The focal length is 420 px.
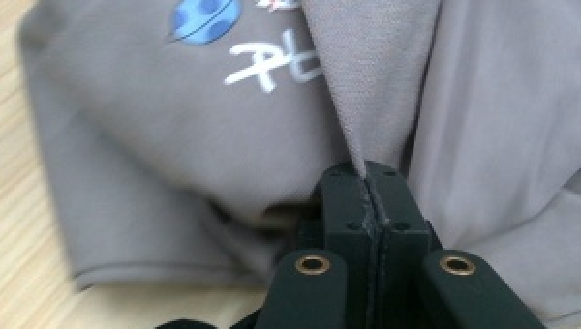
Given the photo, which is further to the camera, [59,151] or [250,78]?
[59,151]

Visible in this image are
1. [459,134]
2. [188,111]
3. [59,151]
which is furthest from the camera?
[59,151]

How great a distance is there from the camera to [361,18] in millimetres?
116

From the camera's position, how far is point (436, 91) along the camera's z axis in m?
0.128

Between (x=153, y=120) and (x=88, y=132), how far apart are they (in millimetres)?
76

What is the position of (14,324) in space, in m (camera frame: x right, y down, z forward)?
(-0.088, 0.051, 0.138)

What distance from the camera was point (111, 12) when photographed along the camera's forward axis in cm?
12.0

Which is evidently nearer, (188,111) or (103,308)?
(188,111)

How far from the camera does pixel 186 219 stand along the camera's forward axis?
0.461 feet

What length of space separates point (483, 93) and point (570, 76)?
35 mm

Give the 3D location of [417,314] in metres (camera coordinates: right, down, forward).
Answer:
(0.024, 0.028, 0.077)

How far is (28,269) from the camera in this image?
5.86 inches

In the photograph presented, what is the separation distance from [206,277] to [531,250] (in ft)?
0.328

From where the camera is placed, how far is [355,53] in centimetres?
11.2

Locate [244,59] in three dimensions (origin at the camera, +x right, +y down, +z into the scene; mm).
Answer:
(-12, -28, 112)

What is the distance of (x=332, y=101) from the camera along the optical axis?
4.45 inches

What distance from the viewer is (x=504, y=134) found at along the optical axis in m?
0.129

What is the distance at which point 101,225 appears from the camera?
0.455ft

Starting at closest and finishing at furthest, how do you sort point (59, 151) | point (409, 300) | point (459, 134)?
point (409, 300)
point (459, 134)
point (59, 151)

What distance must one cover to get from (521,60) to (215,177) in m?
0.111

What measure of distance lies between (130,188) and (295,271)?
0.322ft

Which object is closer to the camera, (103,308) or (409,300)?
(409,300)
